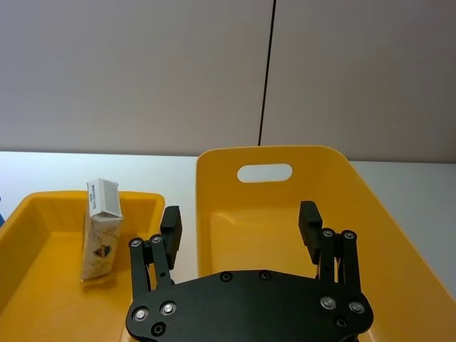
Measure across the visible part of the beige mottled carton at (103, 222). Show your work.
Real span ≈ 11.8 cm
Edge pixels: (100, 275), (106, 180)
Span in pixels = √((106 - 100)² + (275 - 180)²) = 95 px
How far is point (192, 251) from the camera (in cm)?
39.4
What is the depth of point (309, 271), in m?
0.378
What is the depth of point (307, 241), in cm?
16.3
